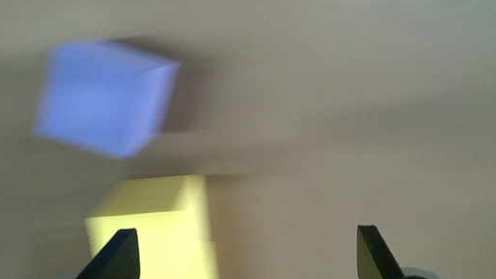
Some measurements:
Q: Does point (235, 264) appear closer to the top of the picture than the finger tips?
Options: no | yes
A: no
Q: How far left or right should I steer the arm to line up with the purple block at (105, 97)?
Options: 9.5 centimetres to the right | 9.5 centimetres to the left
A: 9.5 centimetres to the left
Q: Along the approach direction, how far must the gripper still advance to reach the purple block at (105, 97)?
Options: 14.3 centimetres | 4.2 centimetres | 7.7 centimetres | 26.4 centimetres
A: 7.7 centimetres
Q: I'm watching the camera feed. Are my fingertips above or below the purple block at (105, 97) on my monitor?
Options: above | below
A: below
